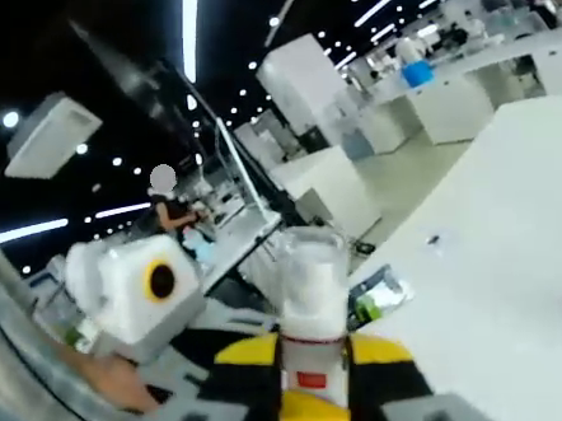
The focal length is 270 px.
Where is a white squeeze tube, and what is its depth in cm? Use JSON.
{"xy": [313, 266], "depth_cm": 10.0}
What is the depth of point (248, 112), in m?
5.201
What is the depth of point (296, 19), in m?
3.478
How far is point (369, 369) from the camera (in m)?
0.076
